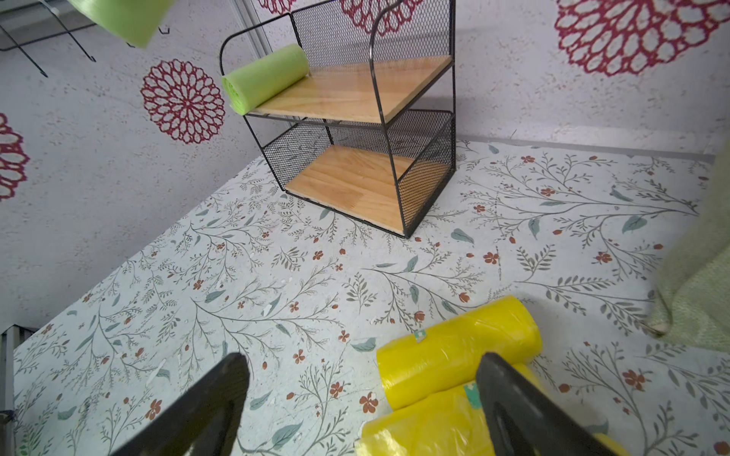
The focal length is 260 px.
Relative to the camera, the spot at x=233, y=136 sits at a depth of 0.72m.
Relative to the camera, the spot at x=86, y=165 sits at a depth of 0.51m.
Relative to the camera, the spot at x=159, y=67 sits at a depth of 0.56m.
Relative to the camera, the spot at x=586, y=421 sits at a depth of 0.20m.
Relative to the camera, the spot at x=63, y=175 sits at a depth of 0.49m.
